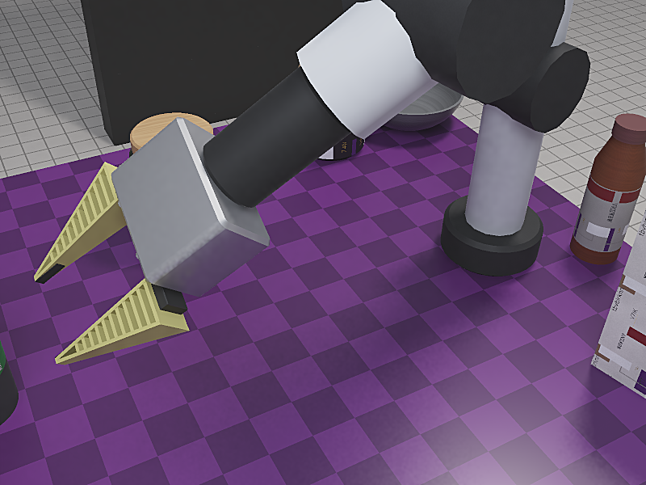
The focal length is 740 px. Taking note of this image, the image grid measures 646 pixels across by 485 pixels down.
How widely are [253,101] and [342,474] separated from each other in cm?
171.1

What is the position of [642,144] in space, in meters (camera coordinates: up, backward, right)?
(0.082, -0.623, 0.268)

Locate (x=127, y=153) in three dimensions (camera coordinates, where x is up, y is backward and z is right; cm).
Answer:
(9.9, -82.7, -21.8)

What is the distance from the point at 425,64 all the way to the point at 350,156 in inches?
19.44

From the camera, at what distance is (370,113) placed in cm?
34.3

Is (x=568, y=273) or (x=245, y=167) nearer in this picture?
(x=245, y=167)

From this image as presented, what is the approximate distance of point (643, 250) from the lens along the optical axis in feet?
1.679

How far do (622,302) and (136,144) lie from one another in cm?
41.5

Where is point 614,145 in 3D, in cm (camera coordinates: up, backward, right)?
(8.2, -62.9, 24.7)

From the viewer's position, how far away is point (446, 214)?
0.692 metres

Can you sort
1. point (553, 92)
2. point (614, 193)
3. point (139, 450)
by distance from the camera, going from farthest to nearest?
point (614, 193) > point (553, 92) > point (139, 450)

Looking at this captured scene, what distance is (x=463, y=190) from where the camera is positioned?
0.782m

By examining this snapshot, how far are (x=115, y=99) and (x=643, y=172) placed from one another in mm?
1537

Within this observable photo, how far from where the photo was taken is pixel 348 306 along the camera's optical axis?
25.16 inches

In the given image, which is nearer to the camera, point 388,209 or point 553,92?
point 553,92

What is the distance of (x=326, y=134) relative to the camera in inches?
13.90

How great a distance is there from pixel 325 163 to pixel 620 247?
0.316 meters

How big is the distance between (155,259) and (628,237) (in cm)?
156.3

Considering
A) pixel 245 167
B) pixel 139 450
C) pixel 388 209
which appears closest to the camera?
pixel 245 167

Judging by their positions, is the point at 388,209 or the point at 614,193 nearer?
the point at 614,193

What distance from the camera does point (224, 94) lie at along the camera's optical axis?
205.4cm

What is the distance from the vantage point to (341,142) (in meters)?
0.803

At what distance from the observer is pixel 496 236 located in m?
0.663
